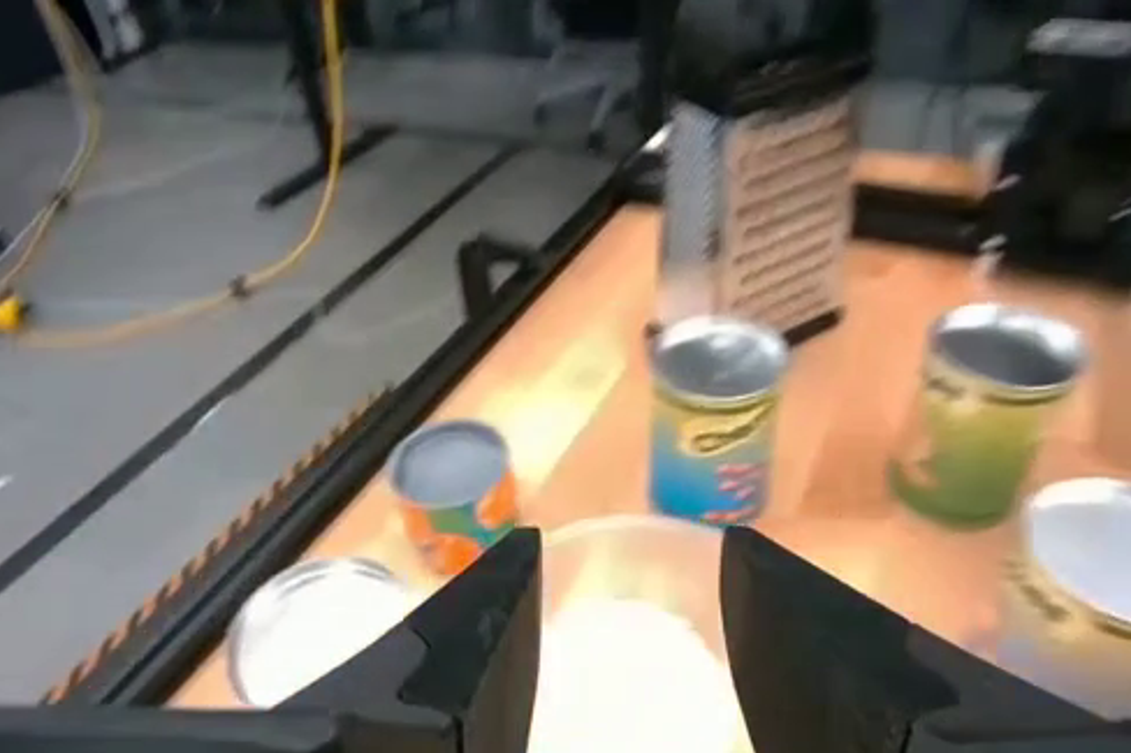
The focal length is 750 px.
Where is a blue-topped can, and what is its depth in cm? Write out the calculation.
Location: (719, 357)
Endpoints: (654, 420), (775, 420)
Apparent size = 775 - 654 = 121 px
Physical size: about 5.9 cm
Depth = focal length * physical size / apparent size = 750 * 5.9 / 121 = 36.6 cm
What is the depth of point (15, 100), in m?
4.177
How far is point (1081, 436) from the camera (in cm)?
43.8
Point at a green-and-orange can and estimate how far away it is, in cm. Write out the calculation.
Location: (450, 476)
Endpoints: (404, 511), (512, 477)
Apparent size = sqrt((512 - 404)^2 + (511 - 477)^2) = 113 px
Physical size: about 5.7 cm
Depth = focal length * physical size / apparent size = 750 * 5.7 / 113 = 37.8 cm
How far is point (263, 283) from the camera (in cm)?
248.0
